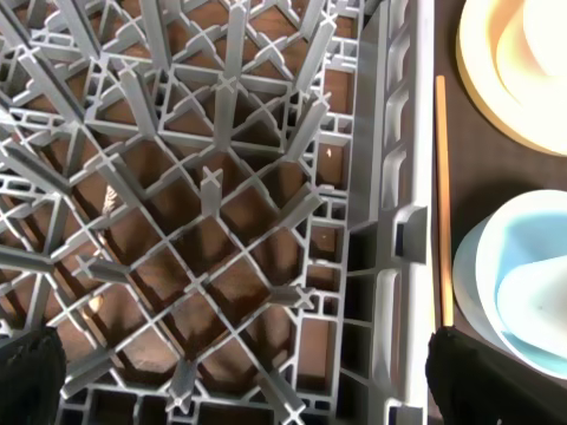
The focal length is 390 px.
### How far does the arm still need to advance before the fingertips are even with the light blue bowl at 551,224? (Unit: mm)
Roughly 166 millimetres

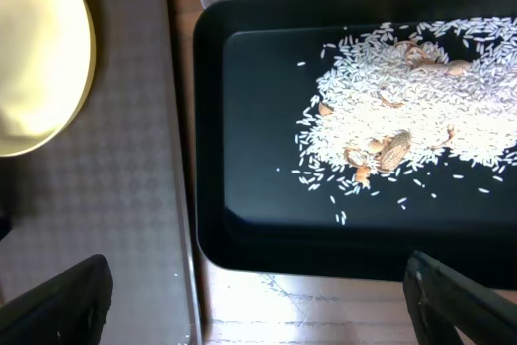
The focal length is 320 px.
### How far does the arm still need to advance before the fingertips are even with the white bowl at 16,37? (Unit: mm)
Roughly 228 millimetres

